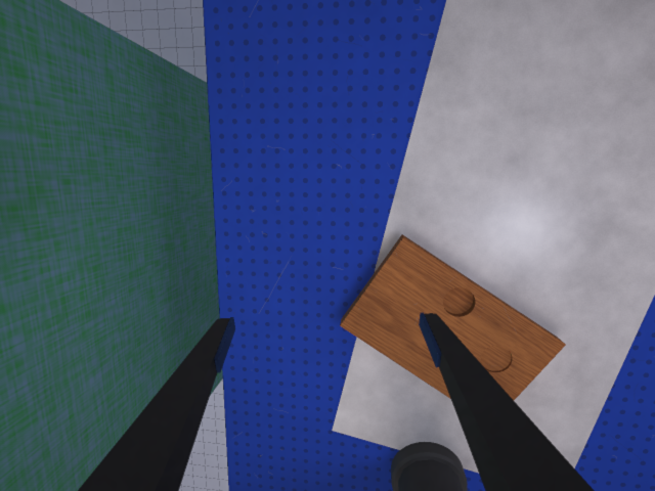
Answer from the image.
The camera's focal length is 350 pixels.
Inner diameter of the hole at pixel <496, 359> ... 0.033 m
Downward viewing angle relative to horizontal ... 77°
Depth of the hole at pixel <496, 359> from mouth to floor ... 0.003 m
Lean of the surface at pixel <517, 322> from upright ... 90°
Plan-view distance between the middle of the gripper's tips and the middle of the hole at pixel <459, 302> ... 0.137 m
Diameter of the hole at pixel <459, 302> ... 0.033 m
